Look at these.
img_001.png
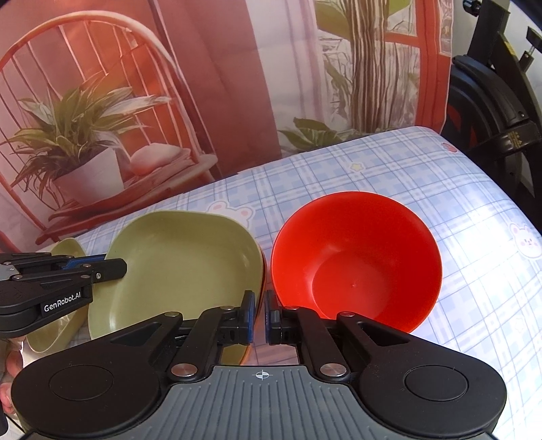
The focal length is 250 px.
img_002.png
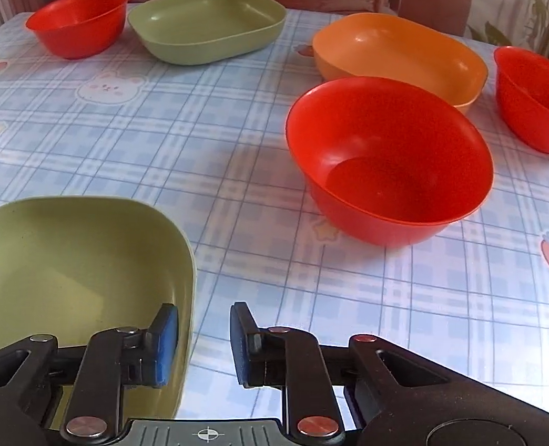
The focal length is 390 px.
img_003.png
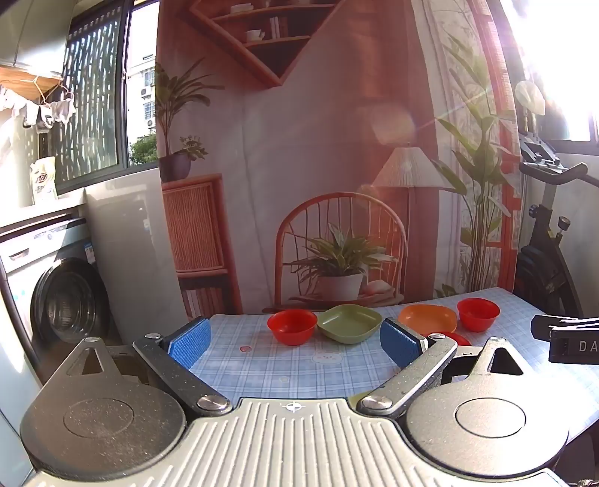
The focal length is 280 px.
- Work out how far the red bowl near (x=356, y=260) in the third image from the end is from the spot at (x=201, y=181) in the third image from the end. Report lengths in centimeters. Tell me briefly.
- Estimated: 33.7 cm.
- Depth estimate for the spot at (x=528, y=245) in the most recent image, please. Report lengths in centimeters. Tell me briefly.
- Roughly 86.3 cm.
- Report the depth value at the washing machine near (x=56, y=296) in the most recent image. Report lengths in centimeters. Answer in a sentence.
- I'd say 96.2 cm.
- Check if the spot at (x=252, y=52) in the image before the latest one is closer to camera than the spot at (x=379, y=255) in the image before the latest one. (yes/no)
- no
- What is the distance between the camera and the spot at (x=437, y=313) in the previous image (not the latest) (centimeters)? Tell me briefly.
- Looks like 19.8 cm.
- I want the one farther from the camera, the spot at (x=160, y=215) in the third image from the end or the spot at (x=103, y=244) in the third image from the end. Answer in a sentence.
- That's the spot at (x=103, y=244) in the third image from the end.
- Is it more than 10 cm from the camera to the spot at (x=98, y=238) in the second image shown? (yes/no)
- yes
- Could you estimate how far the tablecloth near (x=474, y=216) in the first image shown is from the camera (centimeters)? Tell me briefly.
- About 19.8 cm from the camera.
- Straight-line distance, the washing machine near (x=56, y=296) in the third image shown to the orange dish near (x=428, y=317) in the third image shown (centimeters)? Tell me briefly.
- Best guess: 150.4 cm.
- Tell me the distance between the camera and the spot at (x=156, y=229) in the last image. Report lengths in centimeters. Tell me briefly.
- About 120.2 cm from the camera.
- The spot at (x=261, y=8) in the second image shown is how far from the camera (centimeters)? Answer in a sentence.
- That's 37.9 cm.
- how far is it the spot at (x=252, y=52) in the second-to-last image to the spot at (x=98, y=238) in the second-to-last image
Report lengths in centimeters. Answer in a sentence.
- I get 25.3 cm.
